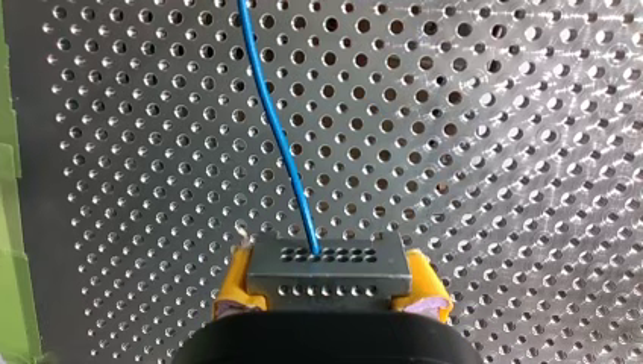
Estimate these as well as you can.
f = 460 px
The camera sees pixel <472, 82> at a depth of 27.9 centimeters.
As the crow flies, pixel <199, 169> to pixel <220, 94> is 5.4 centimeters.
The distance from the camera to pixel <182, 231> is 33.0 centimeters.
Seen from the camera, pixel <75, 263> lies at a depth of 35.1 centimeters.
